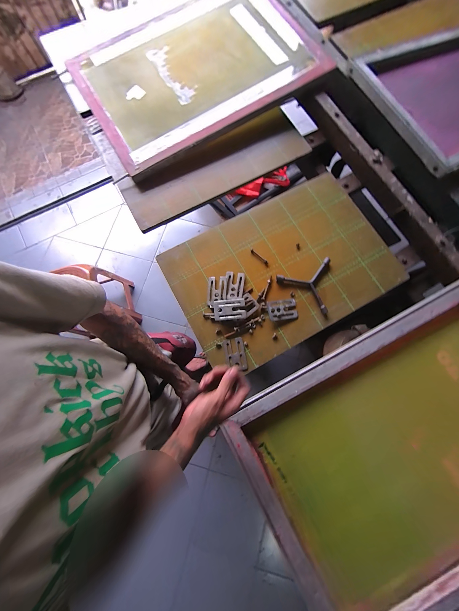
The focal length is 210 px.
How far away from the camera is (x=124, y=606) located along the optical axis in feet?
4.190

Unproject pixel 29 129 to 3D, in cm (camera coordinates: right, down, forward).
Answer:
(-167.8, -147.7, 175.5)

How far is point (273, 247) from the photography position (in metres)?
0.587

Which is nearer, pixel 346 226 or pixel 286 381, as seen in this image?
pixel 286 381

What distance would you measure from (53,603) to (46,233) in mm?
1945

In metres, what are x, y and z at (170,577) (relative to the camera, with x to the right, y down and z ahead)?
(-0.390, 1.788, 1.374)

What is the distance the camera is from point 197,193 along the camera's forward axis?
616 millimetres

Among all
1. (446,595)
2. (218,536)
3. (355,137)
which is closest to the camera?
(446,595)

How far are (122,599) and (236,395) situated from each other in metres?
2.000

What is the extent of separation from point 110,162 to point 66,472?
768mm

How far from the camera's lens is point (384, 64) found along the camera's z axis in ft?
2.103

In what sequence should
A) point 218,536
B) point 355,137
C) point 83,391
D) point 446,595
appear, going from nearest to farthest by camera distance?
point 83,391, point 446,595, point 355,137, point 218,536

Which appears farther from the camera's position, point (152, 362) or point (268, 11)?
point (268, 11)

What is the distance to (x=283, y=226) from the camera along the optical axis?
60.4cm

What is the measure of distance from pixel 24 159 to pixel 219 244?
2148 mm

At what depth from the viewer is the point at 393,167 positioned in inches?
26.64

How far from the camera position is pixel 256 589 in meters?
1.131

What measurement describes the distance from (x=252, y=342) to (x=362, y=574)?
0.527 m

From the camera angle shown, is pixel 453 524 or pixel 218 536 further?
pixel 218 536

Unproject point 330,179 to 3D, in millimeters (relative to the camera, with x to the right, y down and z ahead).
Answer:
(299, -376, 622)

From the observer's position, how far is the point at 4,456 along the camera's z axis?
0.159 meters

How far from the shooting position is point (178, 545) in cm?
149.1

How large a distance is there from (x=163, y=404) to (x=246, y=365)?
21.7 centimetres
